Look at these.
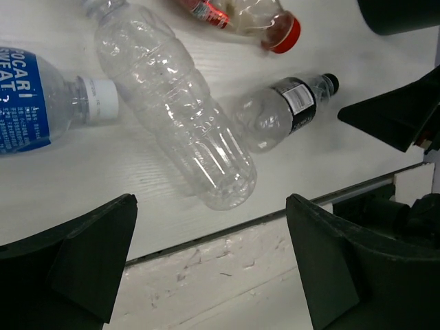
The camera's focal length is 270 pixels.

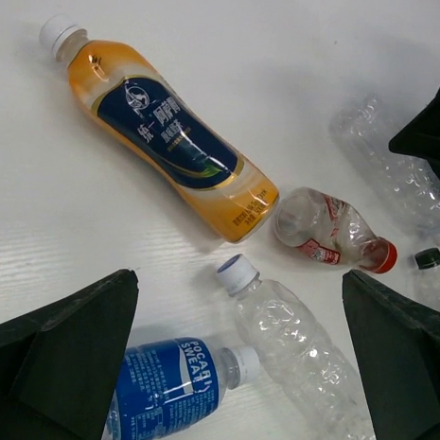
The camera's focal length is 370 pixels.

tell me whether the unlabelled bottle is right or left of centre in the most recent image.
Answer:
Right.
